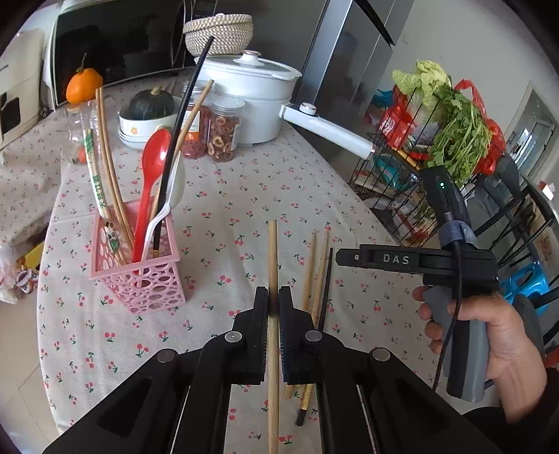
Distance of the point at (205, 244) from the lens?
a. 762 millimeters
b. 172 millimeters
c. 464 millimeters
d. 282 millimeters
d
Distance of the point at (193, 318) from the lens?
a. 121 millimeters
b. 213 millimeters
b
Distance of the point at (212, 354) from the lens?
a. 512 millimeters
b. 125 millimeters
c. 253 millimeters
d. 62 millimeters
d
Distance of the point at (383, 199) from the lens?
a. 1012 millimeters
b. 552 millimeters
b
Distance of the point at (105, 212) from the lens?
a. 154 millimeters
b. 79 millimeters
a
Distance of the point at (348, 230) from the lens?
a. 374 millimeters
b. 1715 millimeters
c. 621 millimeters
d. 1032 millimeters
a
